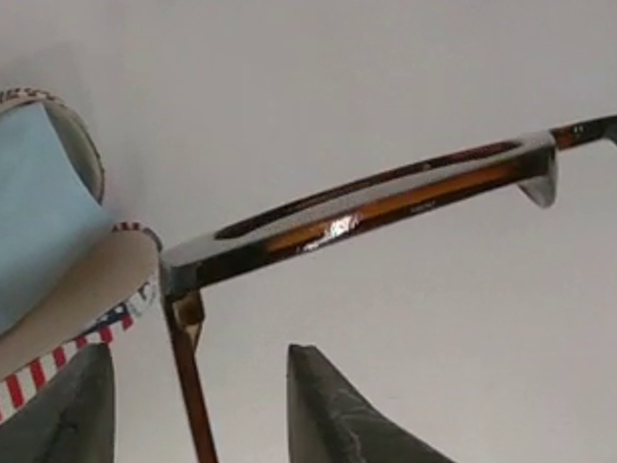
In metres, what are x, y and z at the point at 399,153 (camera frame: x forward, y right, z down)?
(0.339, 0.033, -0.030)

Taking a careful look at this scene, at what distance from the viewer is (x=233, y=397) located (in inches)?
12.16

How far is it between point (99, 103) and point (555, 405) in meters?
0.204

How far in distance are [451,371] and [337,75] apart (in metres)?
0.121

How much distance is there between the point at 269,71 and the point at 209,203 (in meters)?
0.058

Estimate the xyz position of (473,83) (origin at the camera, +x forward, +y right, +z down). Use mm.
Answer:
(349, 63, -58)

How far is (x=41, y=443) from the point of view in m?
0.096

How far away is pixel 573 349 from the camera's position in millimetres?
331

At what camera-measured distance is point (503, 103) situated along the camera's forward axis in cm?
34.9

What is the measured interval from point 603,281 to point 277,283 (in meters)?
0.124

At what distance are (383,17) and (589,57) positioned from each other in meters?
0.083

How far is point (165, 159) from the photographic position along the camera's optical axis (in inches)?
12.79

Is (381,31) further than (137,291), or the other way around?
(381,31)

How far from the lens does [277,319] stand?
318 mm

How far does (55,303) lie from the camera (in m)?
0.291

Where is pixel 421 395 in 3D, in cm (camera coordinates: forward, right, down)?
(31.9, 4.0, 6.0)

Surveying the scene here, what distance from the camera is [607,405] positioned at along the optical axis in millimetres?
329

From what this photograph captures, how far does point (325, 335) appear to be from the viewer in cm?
31.9

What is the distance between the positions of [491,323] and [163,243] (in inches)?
4.94
